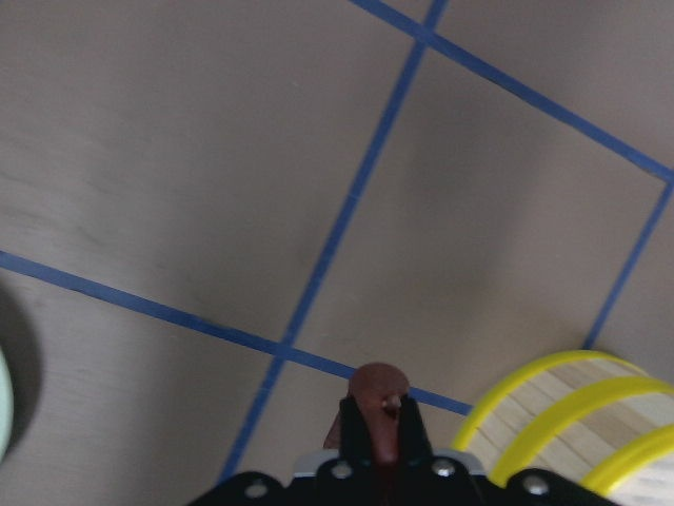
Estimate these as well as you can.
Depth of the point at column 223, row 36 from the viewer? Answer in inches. 11.9 inches.
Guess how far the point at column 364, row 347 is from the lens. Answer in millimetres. 366 millimetres.
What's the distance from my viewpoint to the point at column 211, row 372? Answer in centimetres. 34.3 centimetres.
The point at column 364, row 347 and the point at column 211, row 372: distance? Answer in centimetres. 11.2 centimetres.
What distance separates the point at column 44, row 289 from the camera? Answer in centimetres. 30.8 centimetres.
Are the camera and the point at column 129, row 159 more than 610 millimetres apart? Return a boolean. False
